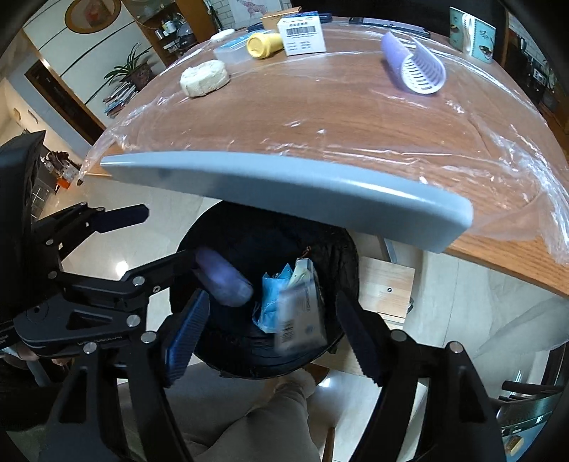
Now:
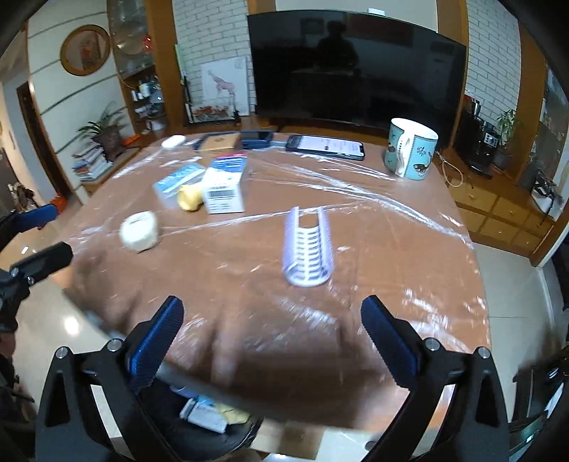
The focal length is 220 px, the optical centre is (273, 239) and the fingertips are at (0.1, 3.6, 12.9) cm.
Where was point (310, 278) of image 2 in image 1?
[423, 88]
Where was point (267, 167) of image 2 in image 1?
[336, 31]
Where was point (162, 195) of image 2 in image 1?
[226, 53]
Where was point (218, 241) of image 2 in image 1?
[304, 68]
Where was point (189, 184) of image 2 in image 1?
[259, 34]
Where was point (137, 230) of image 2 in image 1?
[203, 71]
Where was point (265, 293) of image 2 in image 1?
[377, 96]
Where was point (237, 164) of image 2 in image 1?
[310, 15]
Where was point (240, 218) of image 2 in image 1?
[324, 54]
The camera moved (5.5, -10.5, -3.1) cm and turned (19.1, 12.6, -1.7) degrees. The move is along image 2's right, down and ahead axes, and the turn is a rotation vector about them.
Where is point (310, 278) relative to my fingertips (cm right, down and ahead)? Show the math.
Match in image 1: (423, 88)
Lens distortion: too large to triangulate
Depth by eye ≈ 19.1 cm
Right of the camera = (x − centre x) × depth ÷ focal length = (310 − 273) × 19.1 ÷ 220 = 3.2 cm
Down from the camera = (y − centre y) × depth ÷ focal length = (278 − 239) × 19.1 ÷ 220 = 3.4 cm
Offset = (right, down, depth) − fingertips = (3.2, 3.4, 19.1) − (0.1, 3.6, 12.9) = (3.1, -0.2, 6.2) cm
Between the fingers? no
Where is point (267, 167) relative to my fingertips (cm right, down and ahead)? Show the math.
Match in image 1: (336, 31)
Lens distortion: too large to triangulate
Depth by eye ≈ 33.7 cm
Right of the camera ≈ -1.0 cm
Down from the camera ≈ -11.4 cm
Offset = (right, down, depth) − fingertips = (-1.0, -11.4, 33.7) − (0.1, 3.6, 12.9) = (-1.1, -15.0, 20.8) cm
Between the fingers? no
